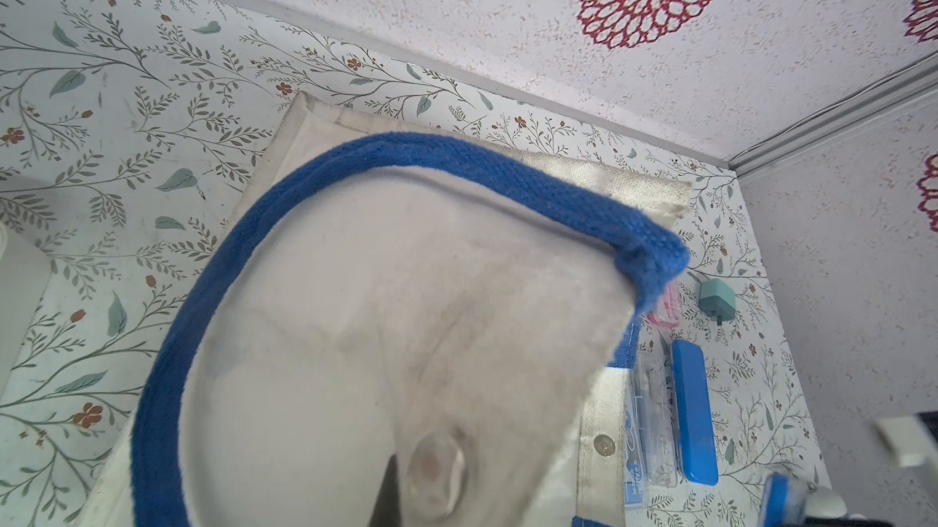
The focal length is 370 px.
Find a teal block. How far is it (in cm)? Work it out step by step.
Pixel: (717, 301)
Edges: (716, 278), (716, 321)
Apparent size = 321 − 278 = 43 px
Actual size ≈ 5.8 cm
Depth = focal length × actual size / apparent size = 370 × 5.8 / 43 = 49.9 cm
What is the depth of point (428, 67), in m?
0.471
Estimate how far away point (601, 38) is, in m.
0.498
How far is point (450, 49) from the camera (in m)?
0.500
